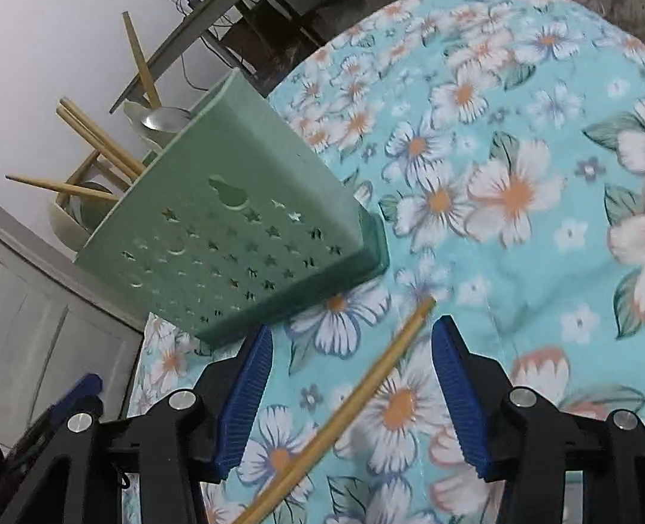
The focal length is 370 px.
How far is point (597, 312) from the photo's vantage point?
0.409 feet

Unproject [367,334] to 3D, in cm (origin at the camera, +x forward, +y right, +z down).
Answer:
(20.7, 2.5, 4.1)

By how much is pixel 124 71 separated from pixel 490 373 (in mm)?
2021

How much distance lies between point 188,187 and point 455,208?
153mm

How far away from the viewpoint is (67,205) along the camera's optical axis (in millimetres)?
214

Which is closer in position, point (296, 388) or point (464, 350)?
point (464, 350)

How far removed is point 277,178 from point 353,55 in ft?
1.11

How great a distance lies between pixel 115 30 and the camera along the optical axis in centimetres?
145.9

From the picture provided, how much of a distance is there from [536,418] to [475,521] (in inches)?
3.42

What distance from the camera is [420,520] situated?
130 mm

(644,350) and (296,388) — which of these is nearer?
(644,350)

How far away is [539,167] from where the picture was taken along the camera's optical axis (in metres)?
0.18

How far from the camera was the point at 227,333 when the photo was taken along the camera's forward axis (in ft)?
0.95

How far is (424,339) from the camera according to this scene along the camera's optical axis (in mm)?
180

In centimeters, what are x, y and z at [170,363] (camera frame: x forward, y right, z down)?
(33.4, -15.0, 10.1)

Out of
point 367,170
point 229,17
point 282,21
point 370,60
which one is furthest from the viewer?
point 282,21

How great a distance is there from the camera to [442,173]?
0.23 meters

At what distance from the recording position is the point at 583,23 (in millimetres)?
201

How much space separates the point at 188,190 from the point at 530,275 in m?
0.18

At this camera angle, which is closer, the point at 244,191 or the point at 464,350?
the point at 464,350

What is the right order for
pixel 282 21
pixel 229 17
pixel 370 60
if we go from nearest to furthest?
pixel 370 60 → pixel 229 17 → pixel 282 21

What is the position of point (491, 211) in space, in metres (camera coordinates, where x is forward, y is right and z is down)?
(0.191, 0.095, -0.028)

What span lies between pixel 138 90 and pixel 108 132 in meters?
0.64
